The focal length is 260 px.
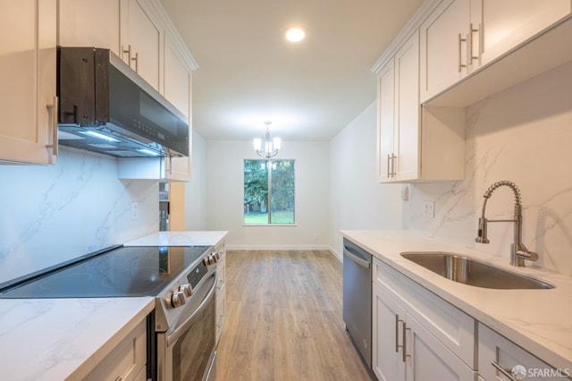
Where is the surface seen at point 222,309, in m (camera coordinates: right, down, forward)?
(-0.57, 1.07, 2.29)

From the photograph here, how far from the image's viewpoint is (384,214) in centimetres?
313

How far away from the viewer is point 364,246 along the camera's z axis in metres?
1.87

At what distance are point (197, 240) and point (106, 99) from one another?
1.34m

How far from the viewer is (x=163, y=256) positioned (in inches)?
60.5

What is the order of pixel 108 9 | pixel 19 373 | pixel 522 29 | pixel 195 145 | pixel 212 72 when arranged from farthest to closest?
pixel 195 145 → pixel 212 72 → pixel 108 9 → pixel 522 29 → pixel 19 373

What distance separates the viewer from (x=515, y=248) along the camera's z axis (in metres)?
1.27

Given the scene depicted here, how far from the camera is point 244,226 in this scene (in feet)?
19.3

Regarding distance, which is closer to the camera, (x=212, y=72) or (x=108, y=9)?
(x=108, y=9)

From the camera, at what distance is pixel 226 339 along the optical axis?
7.57ft

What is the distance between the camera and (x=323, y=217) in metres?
5.96

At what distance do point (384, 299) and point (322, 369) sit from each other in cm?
84

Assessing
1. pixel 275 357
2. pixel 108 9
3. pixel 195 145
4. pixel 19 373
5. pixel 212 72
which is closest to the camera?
pixel 19 373

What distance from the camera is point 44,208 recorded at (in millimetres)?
1205

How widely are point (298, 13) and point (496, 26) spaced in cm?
110

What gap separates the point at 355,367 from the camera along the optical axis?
1.96m

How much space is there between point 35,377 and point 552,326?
1.27 metres

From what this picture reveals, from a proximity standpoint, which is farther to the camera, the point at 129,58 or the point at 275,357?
the point at 275,357

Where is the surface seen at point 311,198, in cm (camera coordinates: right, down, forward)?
(59, 20, 596)

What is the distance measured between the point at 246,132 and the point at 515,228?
4.42 m

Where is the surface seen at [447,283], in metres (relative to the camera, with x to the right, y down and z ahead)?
(0.66, 0.38, 1.05)

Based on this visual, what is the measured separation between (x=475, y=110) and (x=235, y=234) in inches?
199

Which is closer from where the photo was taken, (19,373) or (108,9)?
(19,373)
